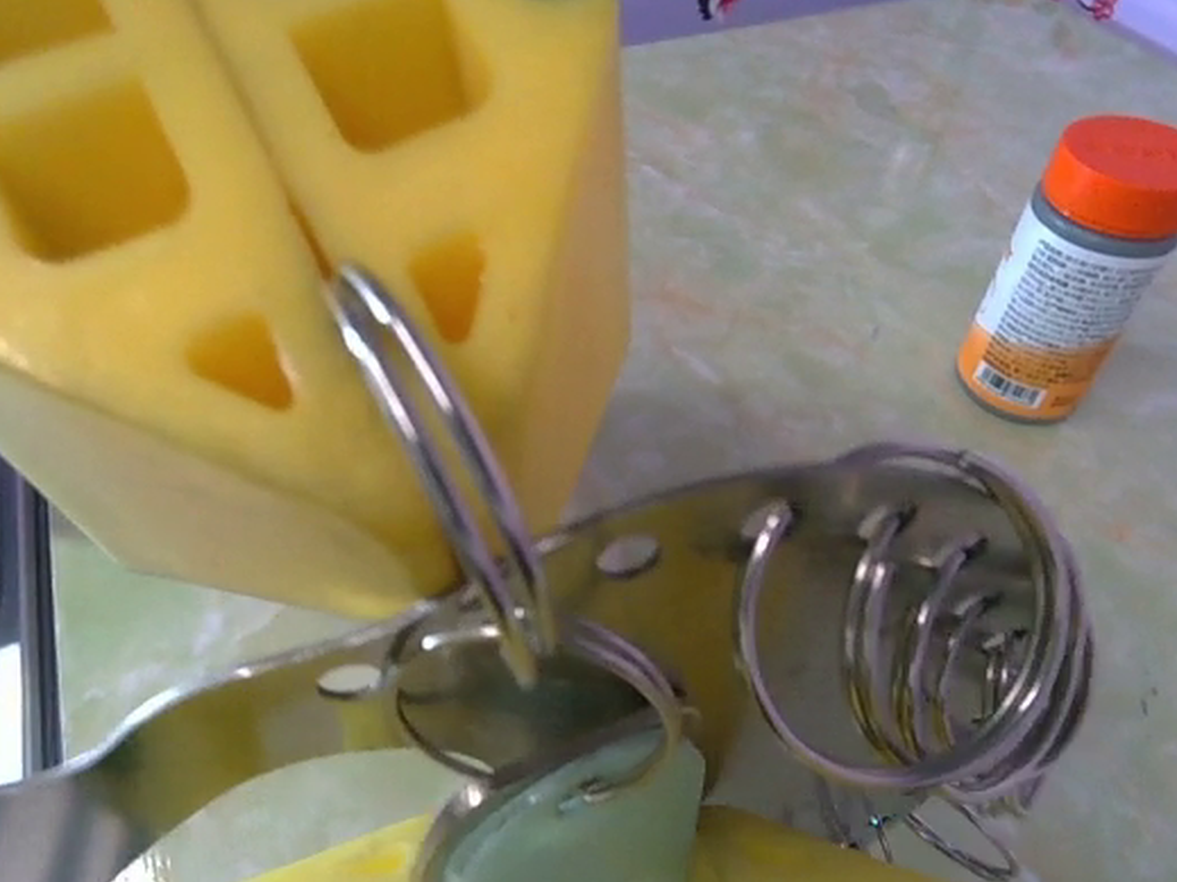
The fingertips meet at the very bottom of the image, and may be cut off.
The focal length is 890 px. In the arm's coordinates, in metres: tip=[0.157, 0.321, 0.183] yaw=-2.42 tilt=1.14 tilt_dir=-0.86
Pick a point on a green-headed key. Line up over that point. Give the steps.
Green-headed key: pixel (574, 858)
Where the gripper would land: (574, 853)
Gap right in the image ≈ 0.000 m
Gap up in the image ≈ -0.005 m
Image right, in the arm's axes = (cos(yaw), sin(yaw)) = (cos(-2.42), sin(-2.42)) = (-0.751, -0.661)
Image up, in the arm's axes = (-sin(yaw), cos(yaw)) = (0.661, -0.751)
Move = gap right · image right + gap up · image up = 0.000 · (-0.751, -0.661) + (-0.005) · (0.661, -0.751) = (-0.003, 0.004) m
New position = tip + move = (0.157, 0.321) + (-0.003, 0.004) = (0.154, 0.325) m
Distance to move = √((-0.003)² + 0.004²) = 0.005 m
Already lined up (within 0.02 m)? 0.005 < 0.02, so yes
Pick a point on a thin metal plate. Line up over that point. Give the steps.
Thin metal plate: pixel (699, 529)
Where the gripper would land: (574, 853)
Gap right in the image ≈ 0.009 m
Gap up in the image ≈ 0.012 m
Image right, in the arm's axes = (cos(yaw), sin(yaw)) = (cos(-2.42), sin(-2.42)) = (-0.751, -0.661)
Image up, in the arm's axes = (-sin(yaw), cos(yaw)) = (0.661, -0.751)
Move = gap right · image right + gap up · image up = 0.009 · (-0.751, -0.661) + 0.012 · (0.661, -0.751) = (0.001, -0.015) m
New position = tip + move = (0.157, 0.321) + (0.001, -0.015) = (0.158, 0.306) m
Distance to move = √(0.001² + (-0.015)²) = 0.015 m
Already lined up (within 0.02 m)? 0.015 < 0.02, so yes
